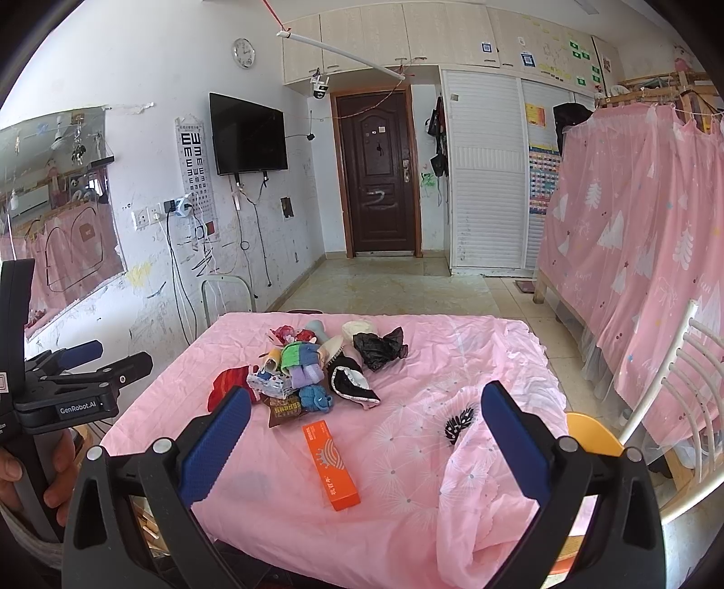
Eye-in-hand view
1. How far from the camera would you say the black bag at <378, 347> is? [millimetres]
347 mm.
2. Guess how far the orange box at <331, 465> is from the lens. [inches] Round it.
8 in.
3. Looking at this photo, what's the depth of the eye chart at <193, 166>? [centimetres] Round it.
117 cm.
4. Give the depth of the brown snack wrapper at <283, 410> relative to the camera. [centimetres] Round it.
28 cm.
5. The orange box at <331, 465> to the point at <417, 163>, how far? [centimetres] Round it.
307 cm.
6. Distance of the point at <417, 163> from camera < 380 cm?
Yes.
